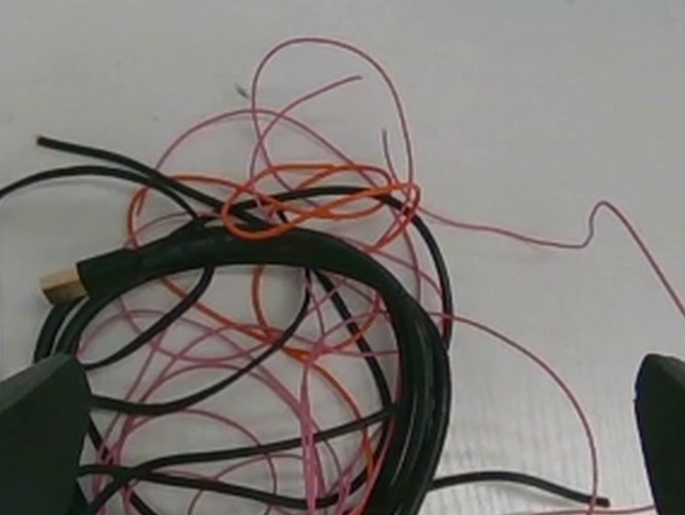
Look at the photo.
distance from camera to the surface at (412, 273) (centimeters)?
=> 33.5 cm.
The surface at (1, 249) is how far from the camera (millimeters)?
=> Around 327 mm.
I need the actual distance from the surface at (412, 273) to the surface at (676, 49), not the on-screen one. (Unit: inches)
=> I'd say 5.6 in.
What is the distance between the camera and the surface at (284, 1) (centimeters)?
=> Approximately 36.1 cm.
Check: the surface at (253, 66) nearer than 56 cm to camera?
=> yes
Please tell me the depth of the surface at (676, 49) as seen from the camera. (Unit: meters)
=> It's about 0.369 m away.
